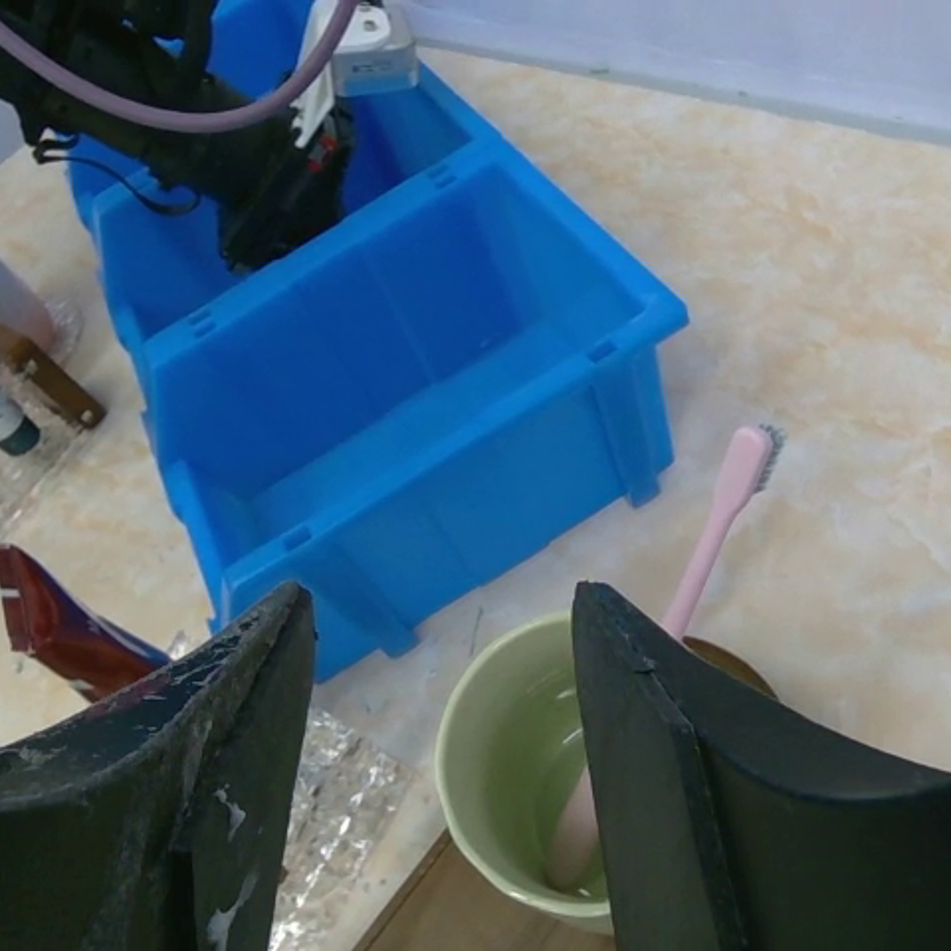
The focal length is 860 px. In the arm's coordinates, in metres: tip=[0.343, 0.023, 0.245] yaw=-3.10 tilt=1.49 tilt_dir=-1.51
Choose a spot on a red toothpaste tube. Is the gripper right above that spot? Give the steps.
Red toothpaste tube: pixel (70, 638)
Spot straight below the gripper: (626, 869)
Error right in the picture ~ -0.145 m
Error up in the picture ~ 0.044 m
Picture right, in the arm's axes = (cos(yaw), sin(yaw)) = (cos(-3.10), sin(-3.10)) = (-0.999, -0.042)
Picture up, in the arm's axes = (-sin(yaw), cos(yaw)) = (0.042, -0.999)
Move = error right * picture right + error up * picture up = -0.145 * (-0.999, -0.042) + 0.044 * (0.042, -0.999) = (0.147, -0.038) m
New position = tip + move = (0.343, 0.023) + (0.147, -0.038) = (0.490, -0.015) m
Distance to move = sqrt(0.147**2 + (-0.038)**2) = 0.152 m
Lined up (within 0.02 m)? 0.152 >= 0.02, so no
